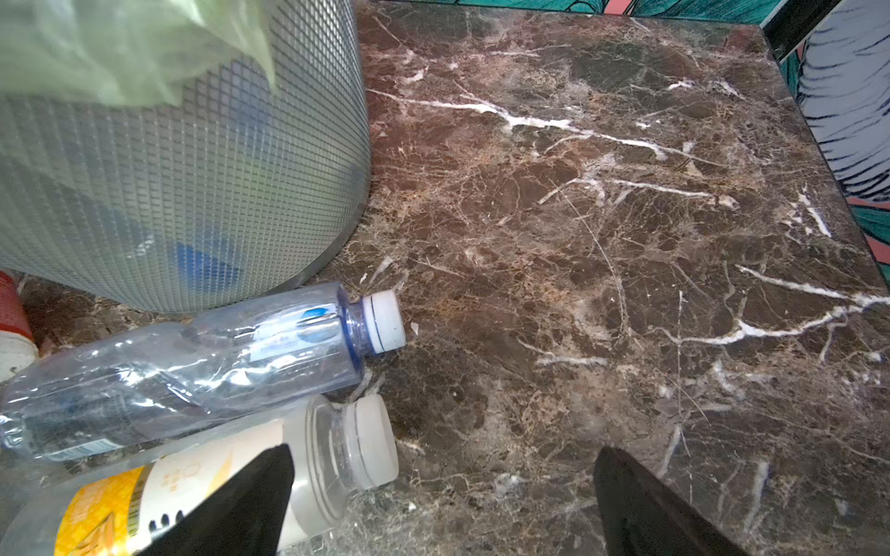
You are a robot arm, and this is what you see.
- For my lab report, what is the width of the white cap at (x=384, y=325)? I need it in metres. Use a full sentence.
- Width-wise, the white cap at (x=384, y=325) comes in at 0.018 m.
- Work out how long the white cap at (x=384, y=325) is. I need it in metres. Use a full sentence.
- A ruler laid along the white cap at (x=384, y=325) would read about 0.030 m.
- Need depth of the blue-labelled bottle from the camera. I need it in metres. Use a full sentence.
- From where the picture was taken, the blue-labelled bottle is about 0.145 m away.
